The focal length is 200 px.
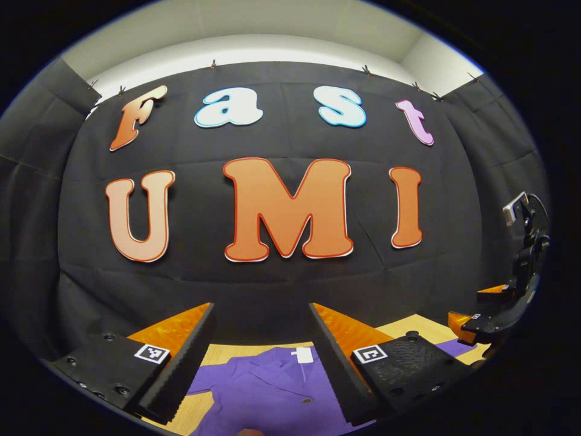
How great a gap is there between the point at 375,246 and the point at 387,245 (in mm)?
51

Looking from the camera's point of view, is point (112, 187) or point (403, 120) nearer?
point (112, 187)

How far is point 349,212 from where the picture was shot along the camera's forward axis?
58.7 cm

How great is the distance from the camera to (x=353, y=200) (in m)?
0.590

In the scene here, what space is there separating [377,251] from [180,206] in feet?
2.169

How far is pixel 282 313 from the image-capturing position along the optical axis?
1.891 ft

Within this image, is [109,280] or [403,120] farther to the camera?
[403,120]

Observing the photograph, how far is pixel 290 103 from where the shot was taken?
1.987 ft

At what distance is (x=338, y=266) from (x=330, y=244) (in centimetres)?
8.9

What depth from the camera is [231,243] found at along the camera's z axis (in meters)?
0.538

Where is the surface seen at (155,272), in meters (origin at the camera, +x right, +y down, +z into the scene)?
(-0.437, 0.203, 0.501)

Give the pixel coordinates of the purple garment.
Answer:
(267,393)

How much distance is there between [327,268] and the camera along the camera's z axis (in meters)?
0.585

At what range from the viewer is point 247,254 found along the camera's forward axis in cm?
54.2

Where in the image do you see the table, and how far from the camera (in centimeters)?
(230, 353), 52.9 centimeters

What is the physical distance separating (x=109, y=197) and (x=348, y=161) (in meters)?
0.859

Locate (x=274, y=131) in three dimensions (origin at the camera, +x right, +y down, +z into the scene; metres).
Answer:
(-0.043, -0.328, 0.584)

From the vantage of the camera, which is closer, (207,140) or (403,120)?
(207,140)

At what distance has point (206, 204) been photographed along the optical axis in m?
0.530

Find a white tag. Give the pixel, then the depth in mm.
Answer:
(303, 355), 522 mm
